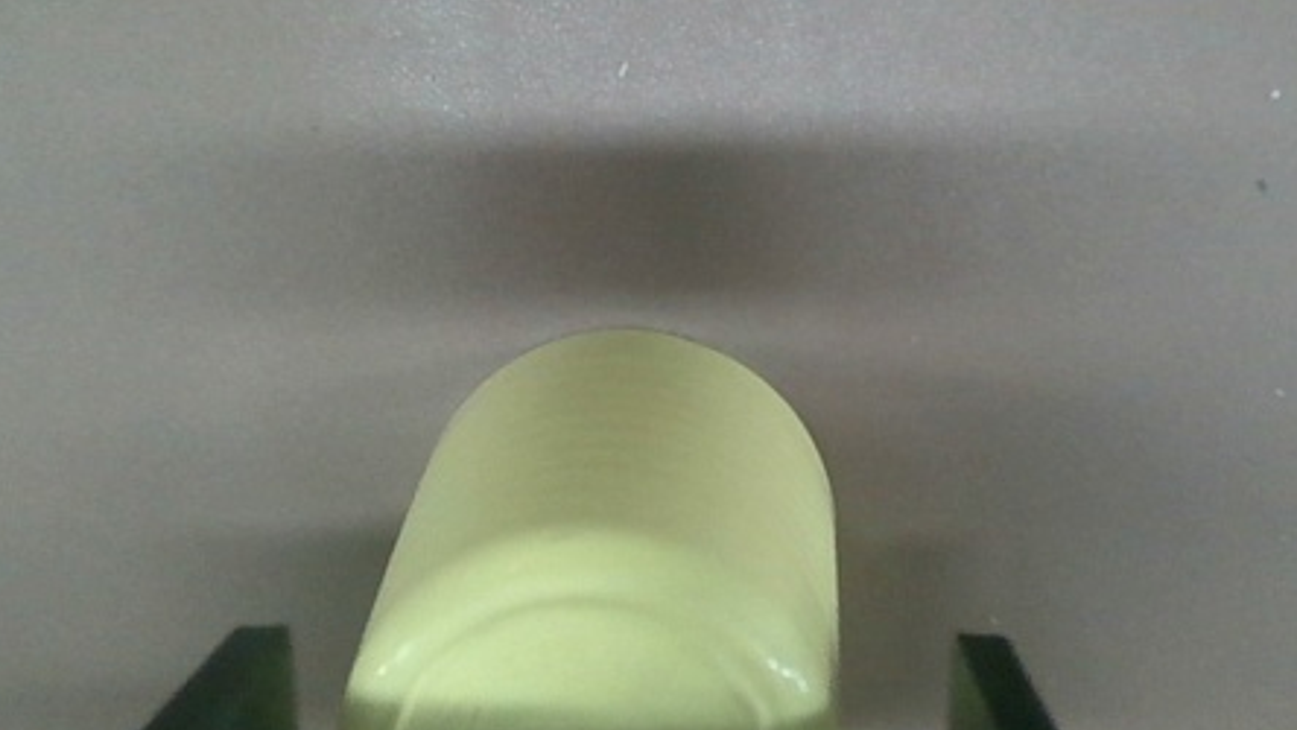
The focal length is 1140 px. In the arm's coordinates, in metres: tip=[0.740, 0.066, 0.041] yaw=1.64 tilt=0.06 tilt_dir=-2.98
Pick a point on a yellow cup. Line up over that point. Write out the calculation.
Yellow cup: pixel (597, 646)
Spot straight below the gripper: (634, 663)
Error right in the picture ≈ -0.001 m
Error up in the picture ≈ 0.019 m
Picture right, in the arm's axes = (cos(yaw), sin(yaw)) = (cos(1.64), sin(1.64)) = (-0.069, 0.998)
Picture up, in the arm's axes = (-sin(yaw), cos(yaw)) = (-0.998, -0.069)
Move = error right × picture right + error up × picture up = -0.001 × (-0.069, 0.998) + 0.019 × (-0.998, -0.069) = (-0.019, -0.002) m
Target = tip + move = (0.740, 0.066) + (-0.019, -0.002) = (0.721, 0.064) m
Distance to move = √((-0.019)² + (-0.002)²) = 0.019 m
Lined up already (within 0.02 m)? 0.019 < 0.02, so yes
